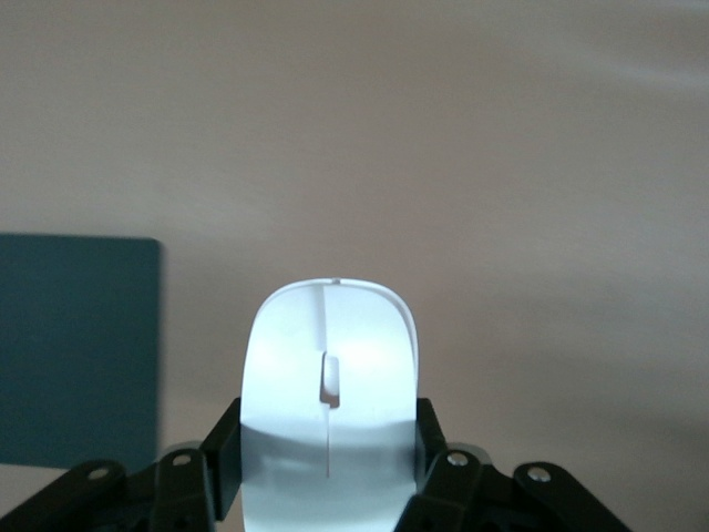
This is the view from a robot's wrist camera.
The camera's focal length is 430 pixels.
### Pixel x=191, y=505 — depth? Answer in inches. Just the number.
3.5

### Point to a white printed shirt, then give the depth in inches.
no white printed shirt in view

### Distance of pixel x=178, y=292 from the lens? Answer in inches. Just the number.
14.2

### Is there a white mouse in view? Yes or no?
yes

